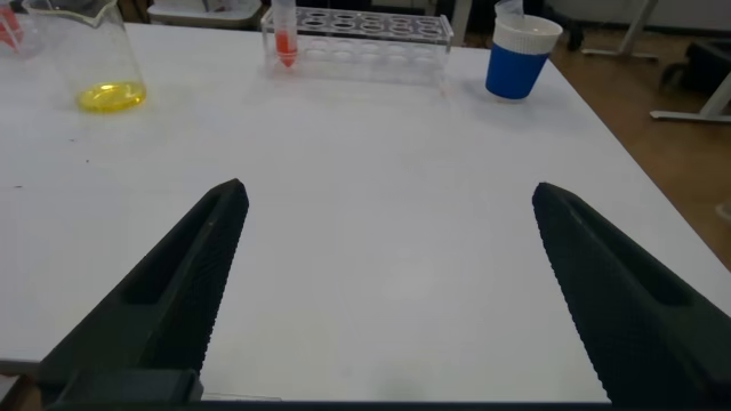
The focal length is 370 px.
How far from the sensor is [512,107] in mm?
484

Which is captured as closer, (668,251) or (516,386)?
(516,386)

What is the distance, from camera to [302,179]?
35.6cm

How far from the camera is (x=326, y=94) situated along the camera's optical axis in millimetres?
484

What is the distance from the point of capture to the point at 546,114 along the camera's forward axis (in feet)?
1.554

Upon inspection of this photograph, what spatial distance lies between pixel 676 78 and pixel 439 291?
304.9cm

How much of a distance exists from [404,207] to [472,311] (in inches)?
4.39

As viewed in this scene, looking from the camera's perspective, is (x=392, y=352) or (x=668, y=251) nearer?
(x=392, y=352)

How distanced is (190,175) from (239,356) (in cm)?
19.4

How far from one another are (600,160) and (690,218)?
1.463m

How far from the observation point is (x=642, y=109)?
209.8cm

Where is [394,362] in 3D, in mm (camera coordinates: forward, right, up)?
(233, 20, -96)

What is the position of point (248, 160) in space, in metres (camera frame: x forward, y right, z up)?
(0.374, -0.115, 0.050)

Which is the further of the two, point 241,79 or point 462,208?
point 241,79

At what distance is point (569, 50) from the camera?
106.42 inches

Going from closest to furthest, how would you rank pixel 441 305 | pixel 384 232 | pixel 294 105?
pixel 441 305 → pixel 384 232 → pixel 294 105

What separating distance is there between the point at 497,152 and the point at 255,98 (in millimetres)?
298

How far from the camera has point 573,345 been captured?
247 mm

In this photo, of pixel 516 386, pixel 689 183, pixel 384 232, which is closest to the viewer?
pixel 516 386

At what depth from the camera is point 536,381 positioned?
0.228m

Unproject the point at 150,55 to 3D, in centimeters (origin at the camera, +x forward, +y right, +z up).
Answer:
(54.2, -31.3, 22.7)

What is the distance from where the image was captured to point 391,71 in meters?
0.527

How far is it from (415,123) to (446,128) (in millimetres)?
37
